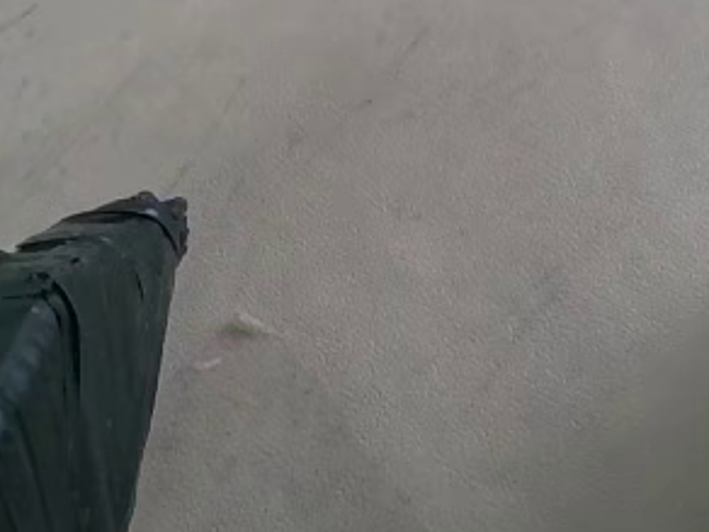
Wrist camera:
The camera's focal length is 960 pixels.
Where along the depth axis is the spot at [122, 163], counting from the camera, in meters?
0.124
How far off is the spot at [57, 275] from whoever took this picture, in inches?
3.0
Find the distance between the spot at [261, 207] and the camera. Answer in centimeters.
11.6
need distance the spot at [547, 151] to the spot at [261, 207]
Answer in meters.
0.035
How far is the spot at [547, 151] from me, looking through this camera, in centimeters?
11.3
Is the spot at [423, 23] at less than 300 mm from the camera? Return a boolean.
True
